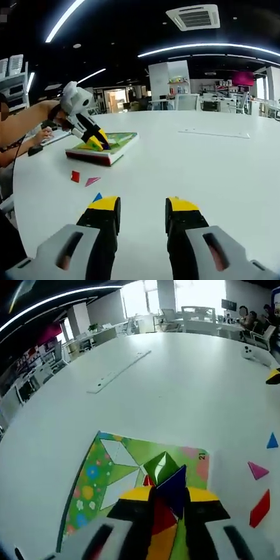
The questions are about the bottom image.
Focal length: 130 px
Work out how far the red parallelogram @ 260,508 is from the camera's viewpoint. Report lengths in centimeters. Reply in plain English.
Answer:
The distance from the camera to the red parallelogram @ 260,508 is 8.1 centimeters.
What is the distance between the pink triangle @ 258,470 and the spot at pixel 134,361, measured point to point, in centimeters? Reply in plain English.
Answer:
distance from the pink triangle @ 258,470 to the spot at pixel 134,361 is roughly 46.1 centimeters
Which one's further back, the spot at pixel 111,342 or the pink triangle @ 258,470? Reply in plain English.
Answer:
Comparing the spot at pixel 111,342 with the pink triangle @ 258,470, the object at greater depth is the spot at pixel 111,342.
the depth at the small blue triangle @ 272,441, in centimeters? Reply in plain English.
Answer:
From where the picture was taken, the small blue triangle @ 272,441 is about 13.1 centimeters away.
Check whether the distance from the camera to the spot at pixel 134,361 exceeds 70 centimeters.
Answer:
No
